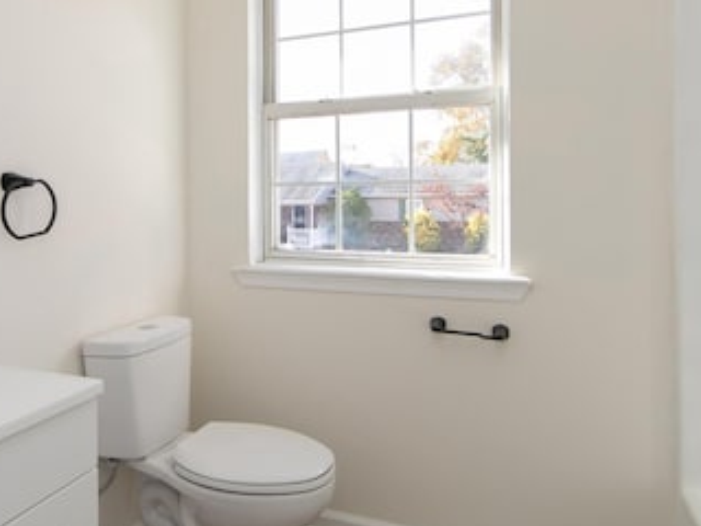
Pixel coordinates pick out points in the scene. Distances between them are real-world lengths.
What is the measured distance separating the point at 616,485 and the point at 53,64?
1957mm

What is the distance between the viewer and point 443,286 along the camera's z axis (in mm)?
1822

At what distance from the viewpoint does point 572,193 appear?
1718mm

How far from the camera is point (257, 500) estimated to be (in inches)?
56.9

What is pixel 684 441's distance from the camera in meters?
1.63

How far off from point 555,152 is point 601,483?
956 millimetres

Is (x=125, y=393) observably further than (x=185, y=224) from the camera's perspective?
No

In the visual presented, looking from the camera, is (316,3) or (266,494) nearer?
(266,494)

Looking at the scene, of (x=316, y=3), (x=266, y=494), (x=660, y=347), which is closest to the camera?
(x=266, y=494)

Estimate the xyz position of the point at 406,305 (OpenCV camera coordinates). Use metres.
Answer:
(0.16, 0.13, 1.88)

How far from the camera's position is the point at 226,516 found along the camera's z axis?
1467 millimetres

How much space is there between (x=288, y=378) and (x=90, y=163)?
0.99m

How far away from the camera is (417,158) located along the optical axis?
1959 millimetres

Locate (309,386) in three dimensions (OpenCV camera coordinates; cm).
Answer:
(-16, 42, 200)

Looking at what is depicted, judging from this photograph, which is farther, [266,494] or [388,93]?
[388,93]

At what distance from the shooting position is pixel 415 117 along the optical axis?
1.94 meters

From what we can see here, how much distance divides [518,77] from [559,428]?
3.42ft

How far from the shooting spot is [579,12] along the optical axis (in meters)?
1.66

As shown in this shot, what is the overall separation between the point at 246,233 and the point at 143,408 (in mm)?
719

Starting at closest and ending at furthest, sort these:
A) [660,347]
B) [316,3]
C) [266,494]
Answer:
[266,494]
[660,347]
[316,3]

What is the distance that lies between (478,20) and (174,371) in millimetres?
1491

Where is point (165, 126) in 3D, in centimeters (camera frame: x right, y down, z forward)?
(-67, -49, 191)

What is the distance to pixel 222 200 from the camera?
2.04m
